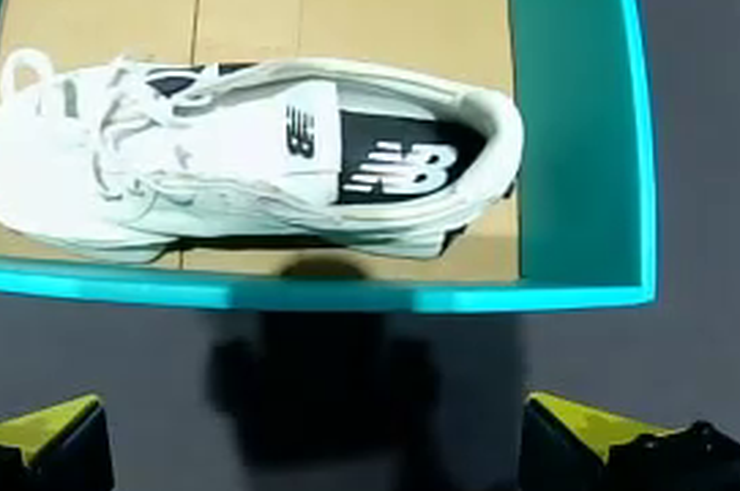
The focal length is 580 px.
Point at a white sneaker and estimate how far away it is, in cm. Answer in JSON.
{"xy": [124, 159], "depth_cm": 25.6}
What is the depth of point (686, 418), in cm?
35.9
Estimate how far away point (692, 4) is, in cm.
39.7
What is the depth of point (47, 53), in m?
0.34
